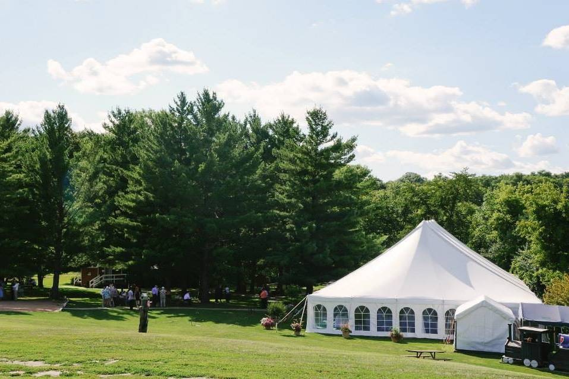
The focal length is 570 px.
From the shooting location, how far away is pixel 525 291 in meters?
25.4

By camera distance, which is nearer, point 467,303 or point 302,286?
point 467,303

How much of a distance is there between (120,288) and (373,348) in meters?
32.2

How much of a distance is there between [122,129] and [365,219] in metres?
23.1

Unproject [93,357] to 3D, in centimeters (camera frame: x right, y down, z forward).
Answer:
(-426, 375, 1261)

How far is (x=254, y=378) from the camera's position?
10984 mm

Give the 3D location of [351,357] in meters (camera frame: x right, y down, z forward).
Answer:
(1.77, 4.47, 15.09)

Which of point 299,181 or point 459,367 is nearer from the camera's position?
point 459,367

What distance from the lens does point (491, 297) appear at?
24.1 m

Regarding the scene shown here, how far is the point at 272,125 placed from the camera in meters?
47.6

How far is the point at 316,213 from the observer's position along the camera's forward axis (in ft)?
118

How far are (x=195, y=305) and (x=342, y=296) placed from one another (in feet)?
41.6

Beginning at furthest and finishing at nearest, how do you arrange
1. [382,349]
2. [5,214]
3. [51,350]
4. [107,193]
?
[107,193] > [5,214] > [382,349] > [51,350]

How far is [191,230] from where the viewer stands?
112 feet

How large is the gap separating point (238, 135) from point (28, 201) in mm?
13581

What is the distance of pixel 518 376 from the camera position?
13594 millimetres

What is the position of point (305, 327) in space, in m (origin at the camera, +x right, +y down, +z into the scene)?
(0.99, 6.56, 27.00)

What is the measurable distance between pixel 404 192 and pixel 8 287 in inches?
1359

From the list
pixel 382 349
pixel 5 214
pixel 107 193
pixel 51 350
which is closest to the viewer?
pixel 51 350

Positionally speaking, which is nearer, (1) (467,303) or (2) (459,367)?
(2) (459,367)

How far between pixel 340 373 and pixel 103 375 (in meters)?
4.86

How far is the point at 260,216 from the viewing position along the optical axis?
114 feet

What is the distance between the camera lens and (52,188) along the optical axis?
3450 centimetres
